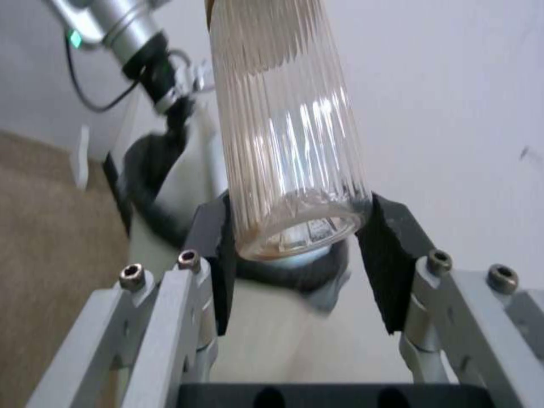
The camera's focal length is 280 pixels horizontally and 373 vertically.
If I'm looking through this camera, how far away is the spot at (239, 126) (centimetres)? No need to be exact. Say it as you would aloud.

eleven centimetres

closer one? the spot at (404, 183) / the spot at (33, 153)

the spot at (404, 183)

What distance is there between the spot at (428, 169) and the spot at (404, 183) (centimetres)? No need to be exact. Say it as you would aloud.

four centimetres

